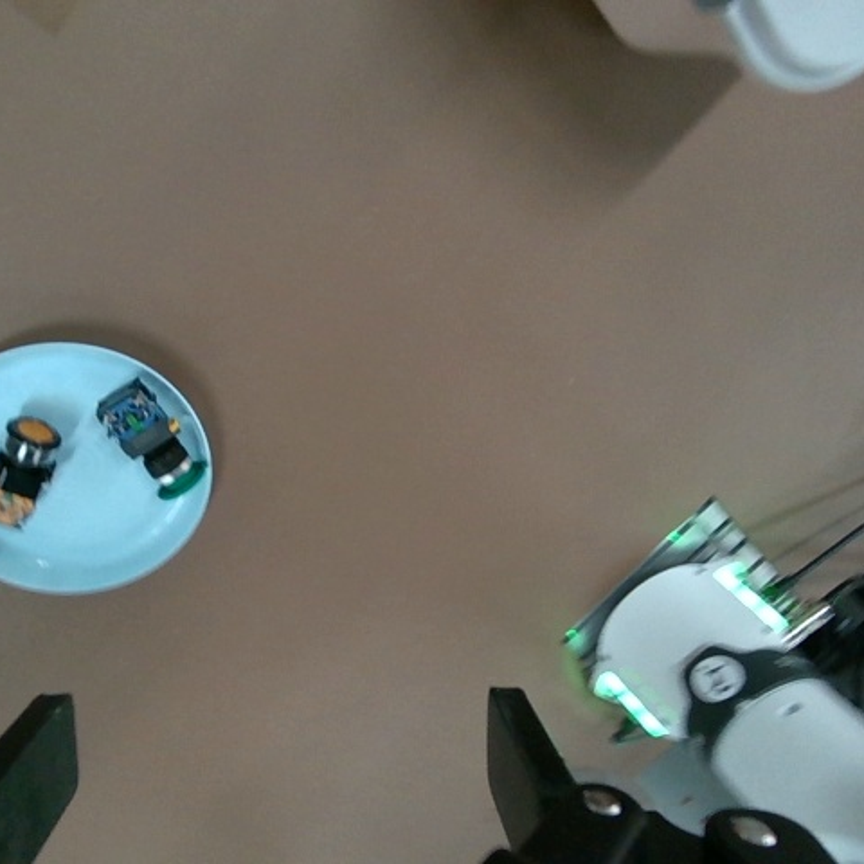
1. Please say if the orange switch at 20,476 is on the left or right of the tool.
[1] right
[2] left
2
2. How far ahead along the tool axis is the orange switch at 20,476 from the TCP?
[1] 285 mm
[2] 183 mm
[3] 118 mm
1
